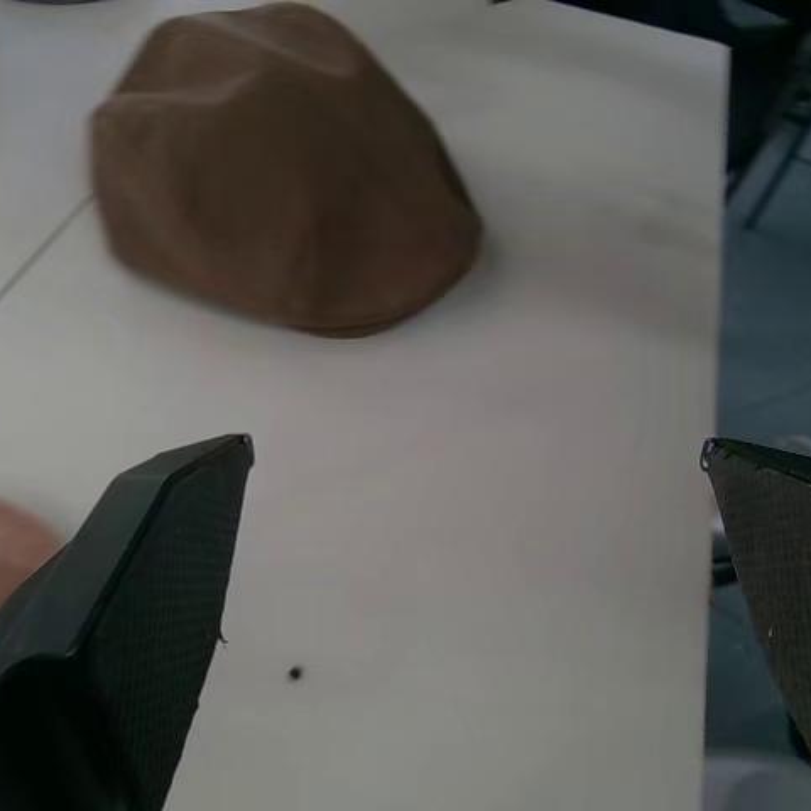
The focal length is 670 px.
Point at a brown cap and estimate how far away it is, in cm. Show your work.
Position in the image: (272, 178)
Edges: (107, 100), (479, 230)
Apparent size = √((479 − 107)² + (230 − 100)²) = 394 px
True size ≈ 21.6 cm
Distance = focal length × true size / apparent size = 670 × 21.6 / 394 = 36.7 cm
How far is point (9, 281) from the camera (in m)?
0.36
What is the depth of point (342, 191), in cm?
35.6
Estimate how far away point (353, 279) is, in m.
0.36
